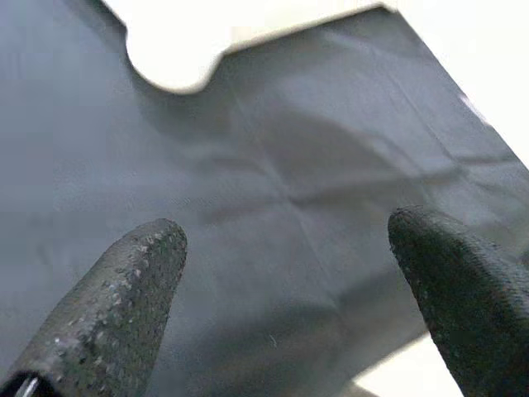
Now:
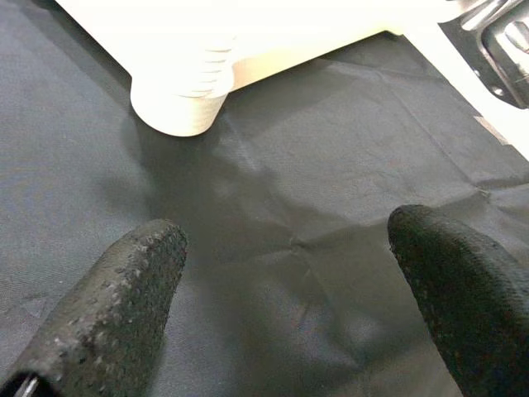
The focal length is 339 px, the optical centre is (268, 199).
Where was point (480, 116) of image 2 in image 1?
[465, 96]
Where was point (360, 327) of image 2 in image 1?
[342, 278]
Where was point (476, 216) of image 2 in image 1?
[454, 188]
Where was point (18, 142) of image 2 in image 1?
[17, 83]
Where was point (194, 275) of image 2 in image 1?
[190, 221]
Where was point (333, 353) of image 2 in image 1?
[317, 298]
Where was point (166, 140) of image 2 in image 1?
[164, 93]
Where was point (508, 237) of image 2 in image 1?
[481, 209]
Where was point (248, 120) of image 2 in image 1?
[244, 81]
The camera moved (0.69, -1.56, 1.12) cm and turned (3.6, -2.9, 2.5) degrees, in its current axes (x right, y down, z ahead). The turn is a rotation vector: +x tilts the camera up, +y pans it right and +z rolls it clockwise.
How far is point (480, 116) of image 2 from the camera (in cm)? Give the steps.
Same point in image 1: (465, 96)
Lens distortion: small
Corrected for the turn = (465, 96) rotated by (-3.6, 2.9, -2.5) degrees = (480, 107)
Disparity in y = 107 - 116 = -9 px, too small to triangulate
Estimated depth ≈ 47.6 cm
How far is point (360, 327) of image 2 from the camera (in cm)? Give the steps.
Same point in image 1: (342, 278)
Lens distortion: small
Corrected for the turn = (342, 278) rotated by (-3.6, 2.9, -2.5) degrees = (366, 298)
Disparity in y = 298 - 327 = -29 px
Pixels from centre = 298 - 199 = 99 px
Depth = (focal length × move down - pixels from centre × move ahead) / disparity = (339 × (-1.56) - 99 × 1.12) / (-29) = (-528.84 - 110.88) / (-29) = -639.72 / (-29) = 22.1 cm
